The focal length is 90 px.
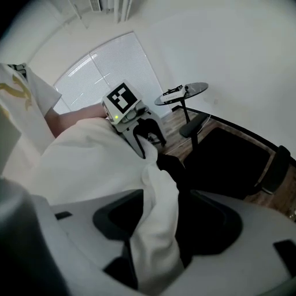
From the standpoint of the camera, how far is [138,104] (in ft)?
0.655

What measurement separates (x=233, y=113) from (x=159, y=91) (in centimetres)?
180.5

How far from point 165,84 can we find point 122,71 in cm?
109.9

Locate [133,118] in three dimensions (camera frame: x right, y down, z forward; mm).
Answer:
(-39, -76, 218)

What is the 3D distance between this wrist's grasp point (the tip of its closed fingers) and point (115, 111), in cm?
16.8

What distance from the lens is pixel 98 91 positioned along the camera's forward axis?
67.80 inches

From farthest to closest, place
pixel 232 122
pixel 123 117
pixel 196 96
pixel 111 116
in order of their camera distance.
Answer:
pixel 196 96 → pixel 232 122 → pixel 123 117 → pixel 111 116

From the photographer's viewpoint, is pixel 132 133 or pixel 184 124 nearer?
pixel 132 133

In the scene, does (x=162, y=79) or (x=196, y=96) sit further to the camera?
(x=162, y=79)

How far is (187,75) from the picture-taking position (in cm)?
123.5

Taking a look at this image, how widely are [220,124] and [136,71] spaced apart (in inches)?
85.69

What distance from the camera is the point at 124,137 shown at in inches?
9.19

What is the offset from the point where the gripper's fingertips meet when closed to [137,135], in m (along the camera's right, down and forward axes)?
(-0.041, -0.089, 0.146)

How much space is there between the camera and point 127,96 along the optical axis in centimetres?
18.1

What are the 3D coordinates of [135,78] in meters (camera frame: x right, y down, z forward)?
(-0.367, -1.661, 1.782)

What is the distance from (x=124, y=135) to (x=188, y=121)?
1474 millimetres

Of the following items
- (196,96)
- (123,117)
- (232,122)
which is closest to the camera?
(123,117)

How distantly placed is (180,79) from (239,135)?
159.6cm

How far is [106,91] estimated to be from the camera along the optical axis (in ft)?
5.832

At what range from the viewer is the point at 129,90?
0.591 feet

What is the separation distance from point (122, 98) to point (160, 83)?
7.754 feet

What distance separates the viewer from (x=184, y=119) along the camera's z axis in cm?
183.2

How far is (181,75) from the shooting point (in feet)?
4.547

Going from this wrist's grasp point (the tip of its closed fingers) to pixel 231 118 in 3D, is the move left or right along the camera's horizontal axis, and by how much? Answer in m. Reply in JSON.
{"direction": "right", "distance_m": 1.249}

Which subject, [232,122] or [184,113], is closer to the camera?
[232,122]

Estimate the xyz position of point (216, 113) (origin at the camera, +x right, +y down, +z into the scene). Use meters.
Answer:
(1.178, -0.618, 1.191)
